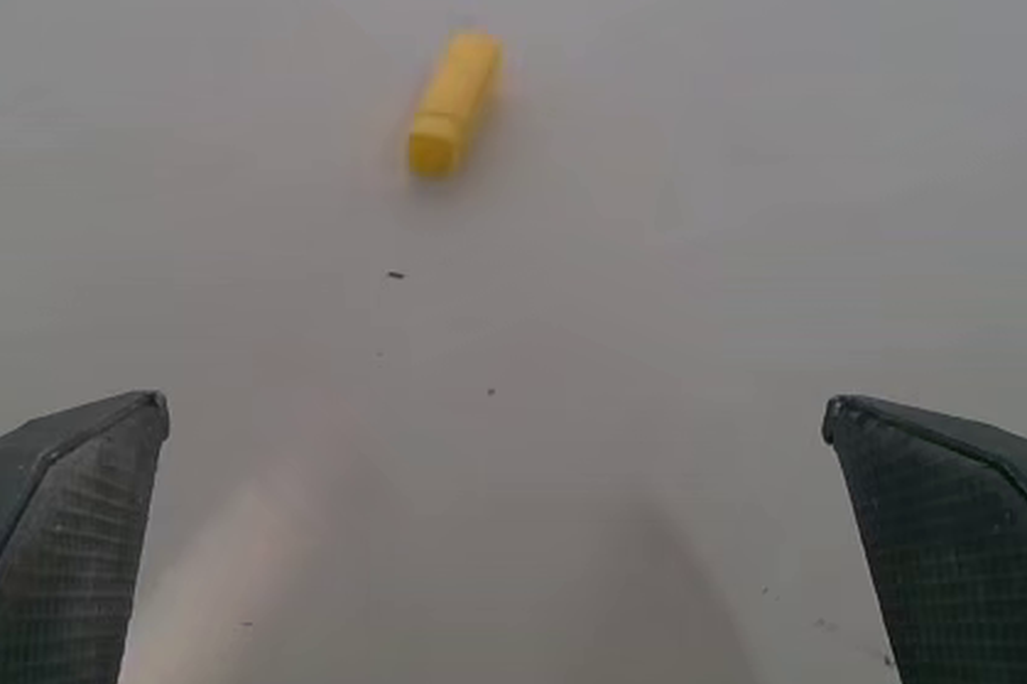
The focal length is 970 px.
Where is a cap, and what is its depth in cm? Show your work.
Position in the image: (454, 104)
Endpoints: (426, 93), (480, 116)
Size in the image = sqrt((480 - 426)**2 + (116 - 93)**2) = 59 px
True size ~ 1.0 cm
Distance from the camera = focal length * true size / size in the image = 970 * 1.0 / 59 = 16.4 cm
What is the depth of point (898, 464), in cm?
8.9
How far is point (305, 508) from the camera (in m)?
0.14
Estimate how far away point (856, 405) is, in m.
0.10
